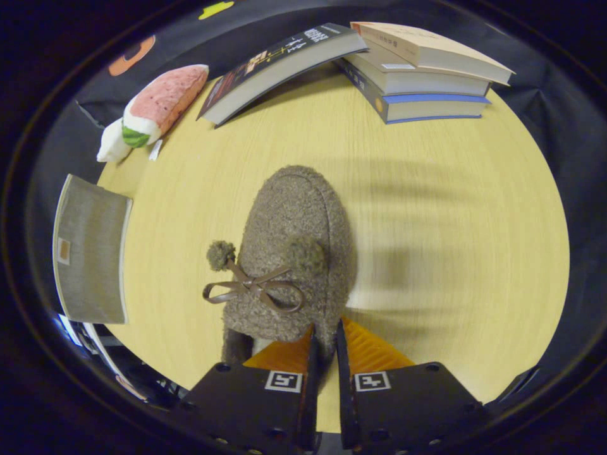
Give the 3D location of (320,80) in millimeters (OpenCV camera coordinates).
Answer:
(15, -267, 238)

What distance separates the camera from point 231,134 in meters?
0.249

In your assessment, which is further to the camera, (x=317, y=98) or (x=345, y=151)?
(x=317, y=98)

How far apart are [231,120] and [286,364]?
1.124 feet

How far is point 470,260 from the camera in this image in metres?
0.132

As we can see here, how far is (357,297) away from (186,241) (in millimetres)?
198

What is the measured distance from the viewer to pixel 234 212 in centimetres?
20.5

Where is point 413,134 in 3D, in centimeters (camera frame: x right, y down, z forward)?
(11.5, -11.8, 17.6)

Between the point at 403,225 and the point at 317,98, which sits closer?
the point at 403,225

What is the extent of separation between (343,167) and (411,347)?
20.2 centimetres

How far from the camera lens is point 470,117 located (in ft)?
0.523

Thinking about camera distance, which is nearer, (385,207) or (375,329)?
(375,329)

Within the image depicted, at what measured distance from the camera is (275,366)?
7.7 centimetres

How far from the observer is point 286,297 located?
0.117m

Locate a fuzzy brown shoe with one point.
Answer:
(293, 253)

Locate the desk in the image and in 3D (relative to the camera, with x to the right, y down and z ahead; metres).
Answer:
(459, 208), at (0.142, -0.021, 0.146)

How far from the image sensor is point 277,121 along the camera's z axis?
9.08 inches

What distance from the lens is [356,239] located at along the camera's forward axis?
16.5cm

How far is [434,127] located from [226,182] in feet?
0.836
